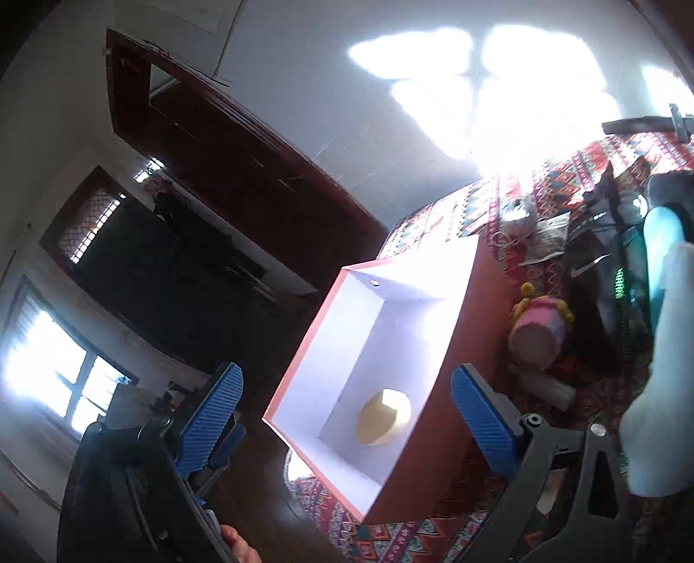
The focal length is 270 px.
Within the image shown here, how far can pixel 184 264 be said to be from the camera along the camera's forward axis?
1.800 m

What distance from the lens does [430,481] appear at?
8.02 inches

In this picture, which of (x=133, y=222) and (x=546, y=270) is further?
(x=133, y=222)

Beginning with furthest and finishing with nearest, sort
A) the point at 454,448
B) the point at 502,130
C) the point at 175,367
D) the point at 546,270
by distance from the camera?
the point at 175,367
the point at 502,130
the point at 546,270
the point at 454,448

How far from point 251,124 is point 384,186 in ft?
1.651

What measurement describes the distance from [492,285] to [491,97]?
45.2 cm

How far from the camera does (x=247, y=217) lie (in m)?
1.481

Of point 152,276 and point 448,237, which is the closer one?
point 448,237

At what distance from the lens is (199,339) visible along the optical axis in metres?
1.853

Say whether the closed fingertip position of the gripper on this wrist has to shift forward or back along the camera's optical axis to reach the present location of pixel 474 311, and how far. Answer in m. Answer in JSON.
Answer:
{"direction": "forward", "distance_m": 0.126}

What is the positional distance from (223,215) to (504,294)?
58.96 inches

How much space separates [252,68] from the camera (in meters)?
0.549

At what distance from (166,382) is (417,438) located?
218.8 cm

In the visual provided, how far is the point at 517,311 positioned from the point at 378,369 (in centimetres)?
26.1

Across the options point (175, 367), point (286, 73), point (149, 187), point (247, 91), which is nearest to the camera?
point (286, 73)

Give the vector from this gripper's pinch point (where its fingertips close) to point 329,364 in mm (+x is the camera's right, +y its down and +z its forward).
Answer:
(-27, 110, 349)

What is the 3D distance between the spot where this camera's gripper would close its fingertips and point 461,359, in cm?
16.1

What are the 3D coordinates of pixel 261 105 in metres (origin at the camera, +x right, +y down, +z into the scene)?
(-0.260, -0.571, 0.669)

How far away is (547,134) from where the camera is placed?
395mm

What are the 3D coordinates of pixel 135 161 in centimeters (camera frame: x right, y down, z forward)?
(-140.0, -84.1, 124.0)

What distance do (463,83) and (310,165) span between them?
1.846ft

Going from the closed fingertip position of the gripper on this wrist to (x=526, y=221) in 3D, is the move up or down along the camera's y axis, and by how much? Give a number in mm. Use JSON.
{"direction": "up", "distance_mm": 133}

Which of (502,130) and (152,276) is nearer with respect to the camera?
(502,130)

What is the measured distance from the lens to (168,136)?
1.174 meters

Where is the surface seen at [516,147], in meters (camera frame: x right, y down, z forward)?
(0.409, -0.328, 0.471)

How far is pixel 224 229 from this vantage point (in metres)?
1.581

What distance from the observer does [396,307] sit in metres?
0.500
